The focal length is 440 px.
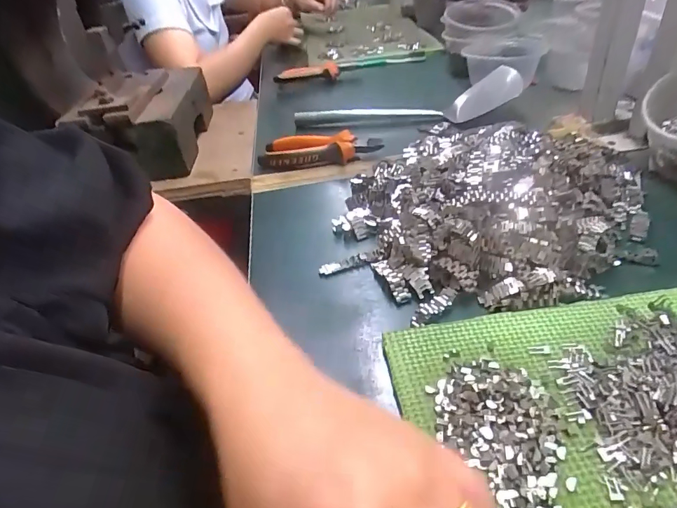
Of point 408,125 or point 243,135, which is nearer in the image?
point 408,125

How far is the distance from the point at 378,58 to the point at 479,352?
0.79 meters

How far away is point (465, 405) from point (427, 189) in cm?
20.7

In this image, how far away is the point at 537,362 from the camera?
27.8 centimetres

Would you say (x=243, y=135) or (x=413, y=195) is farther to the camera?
(x=243, y=135)

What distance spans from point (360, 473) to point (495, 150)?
1.172 feet

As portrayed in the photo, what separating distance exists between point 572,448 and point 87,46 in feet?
2.29

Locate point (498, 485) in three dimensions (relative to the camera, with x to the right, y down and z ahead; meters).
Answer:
(0.080, 0.116, 0.220)

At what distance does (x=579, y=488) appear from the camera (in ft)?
0.72

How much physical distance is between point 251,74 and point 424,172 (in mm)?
963

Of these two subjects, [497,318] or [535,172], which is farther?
[535,172]

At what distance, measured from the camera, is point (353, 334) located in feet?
1.06

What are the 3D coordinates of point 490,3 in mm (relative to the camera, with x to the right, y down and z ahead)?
(281, -462, 809)

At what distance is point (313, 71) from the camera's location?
0.83 metres

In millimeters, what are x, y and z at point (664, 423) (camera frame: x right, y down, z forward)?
(175, 91, 235)

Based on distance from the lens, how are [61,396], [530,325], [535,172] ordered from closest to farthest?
[61,396]
[530,325]
[535,172]

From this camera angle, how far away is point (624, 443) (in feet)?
0.76

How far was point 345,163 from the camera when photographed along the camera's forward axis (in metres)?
0.54

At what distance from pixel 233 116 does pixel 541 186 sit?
0.55m

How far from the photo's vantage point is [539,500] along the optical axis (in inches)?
8.37

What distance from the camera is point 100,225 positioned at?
25.3 centimetres

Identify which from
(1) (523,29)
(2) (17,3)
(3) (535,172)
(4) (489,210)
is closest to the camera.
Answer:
(4) (489,210)

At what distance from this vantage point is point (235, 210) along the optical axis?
0.58 m
